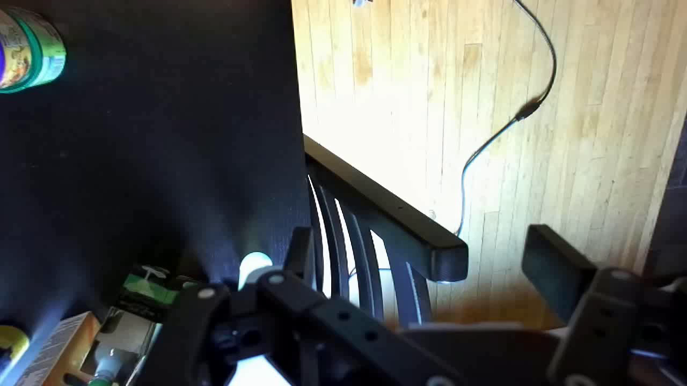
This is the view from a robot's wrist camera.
depth check: pixel (118, 51) vs pixel (343, 331), which is farther
Pixel (118, 51).
Is pixel (9, 198) nearer than 400 millimeters to the camera or not? Return a boolean.
False
Pixel (593, 65) and pixel (128, 317): which one is nearer to the camera?
Pixel (128, 317).
So how far is pixel (471, 20) from pixel (128, 317)?
1424 millimeters.
How much distance separates the camera from pixel (475, 330)?
98 millimeters.
